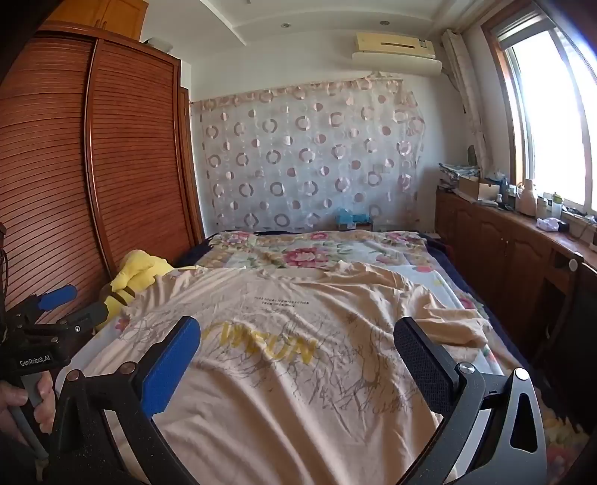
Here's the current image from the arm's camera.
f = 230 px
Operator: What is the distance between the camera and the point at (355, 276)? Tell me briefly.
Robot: Maybe 43.1cm.
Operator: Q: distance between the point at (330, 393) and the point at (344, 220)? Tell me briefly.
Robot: Around 188.2cm, point to point.
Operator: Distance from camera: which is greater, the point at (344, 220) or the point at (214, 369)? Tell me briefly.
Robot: It would be the point at (344, 220).
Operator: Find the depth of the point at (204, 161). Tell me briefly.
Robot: I'd estimate 211.3cm.
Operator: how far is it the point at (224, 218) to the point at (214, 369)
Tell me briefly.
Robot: Around 222.4cm, point to point.
